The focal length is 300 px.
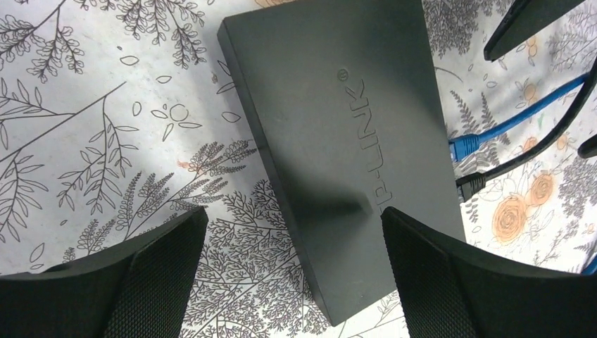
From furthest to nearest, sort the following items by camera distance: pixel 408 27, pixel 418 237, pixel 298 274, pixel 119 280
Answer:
pixel 298 274 > pixel 408 27 > pixel 418 237 > pixel 119 280

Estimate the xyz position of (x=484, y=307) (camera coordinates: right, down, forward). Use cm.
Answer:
(4.2, 3.1, 6.9)

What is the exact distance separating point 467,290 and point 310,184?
0.265 ft

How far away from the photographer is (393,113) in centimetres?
15.4

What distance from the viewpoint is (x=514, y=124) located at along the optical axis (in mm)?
199

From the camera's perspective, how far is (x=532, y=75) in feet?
0.73

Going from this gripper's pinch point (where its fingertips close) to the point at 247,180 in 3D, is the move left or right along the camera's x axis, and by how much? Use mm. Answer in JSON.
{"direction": "left", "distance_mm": 25}

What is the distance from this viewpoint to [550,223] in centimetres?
26.0

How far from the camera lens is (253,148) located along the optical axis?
0.513 ft

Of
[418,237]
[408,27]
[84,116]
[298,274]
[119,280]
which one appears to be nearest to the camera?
[119,280]

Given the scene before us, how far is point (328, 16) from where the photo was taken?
0.13 metres

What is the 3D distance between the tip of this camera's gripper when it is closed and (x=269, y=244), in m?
0.03

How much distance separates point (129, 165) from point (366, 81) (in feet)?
0.38

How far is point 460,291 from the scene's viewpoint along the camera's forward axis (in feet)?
0.26

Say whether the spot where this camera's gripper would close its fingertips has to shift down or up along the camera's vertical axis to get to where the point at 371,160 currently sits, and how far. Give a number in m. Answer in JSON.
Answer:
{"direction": "up", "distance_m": 0.025}

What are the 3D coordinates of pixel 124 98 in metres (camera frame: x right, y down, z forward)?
(-0.078, -0.032, 0.133)

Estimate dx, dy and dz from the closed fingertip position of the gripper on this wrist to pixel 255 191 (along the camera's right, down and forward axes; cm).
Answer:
(-2.2, -0.8, 1.1)

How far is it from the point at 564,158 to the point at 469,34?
0.15 m

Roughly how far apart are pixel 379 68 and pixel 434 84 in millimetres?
36

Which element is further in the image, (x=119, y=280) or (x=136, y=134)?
(x=136, y=134)

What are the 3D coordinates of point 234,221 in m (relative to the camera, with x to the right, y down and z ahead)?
(-0.035, 0.026, 0.159)

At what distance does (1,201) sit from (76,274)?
0.10 m

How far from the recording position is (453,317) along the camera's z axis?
0.270 ft

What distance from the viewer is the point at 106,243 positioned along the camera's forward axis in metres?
0.14

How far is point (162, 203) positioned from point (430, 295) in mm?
121

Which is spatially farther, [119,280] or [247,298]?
[247,298]
